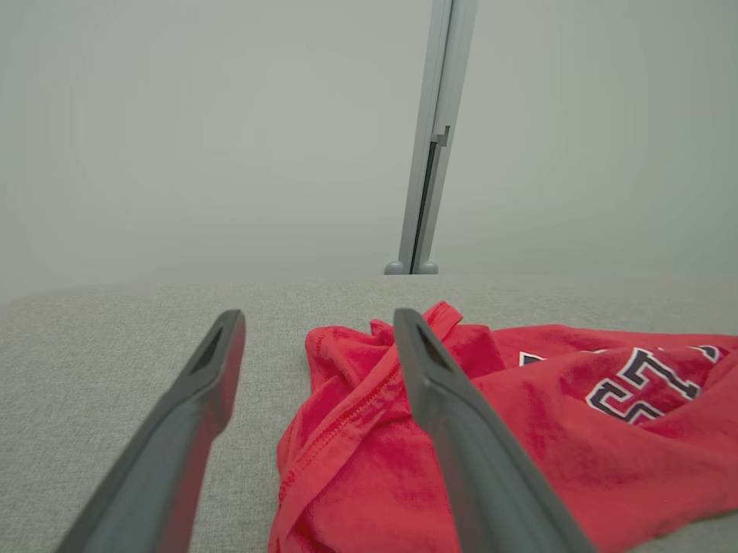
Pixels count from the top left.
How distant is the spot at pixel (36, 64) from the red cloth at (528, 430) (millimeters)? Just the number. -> 806
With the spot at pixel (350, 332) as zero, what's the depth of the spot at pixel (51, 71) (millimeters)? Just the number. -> 257
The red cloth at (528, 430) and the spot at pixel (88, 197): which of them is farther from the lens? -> spot at pixel (88, 197)
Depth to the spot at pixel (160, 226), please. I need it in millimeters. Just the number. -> 678
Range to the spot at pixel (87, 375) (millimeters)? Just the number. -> 254
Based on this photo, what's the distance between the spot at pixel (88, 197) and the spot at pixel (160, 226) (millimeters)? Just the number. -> 133
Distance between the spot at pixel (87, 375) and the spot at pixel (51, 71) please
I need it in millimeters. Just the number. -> 572
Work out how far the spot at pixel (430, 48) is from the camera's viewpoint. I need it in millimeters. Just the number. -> 640
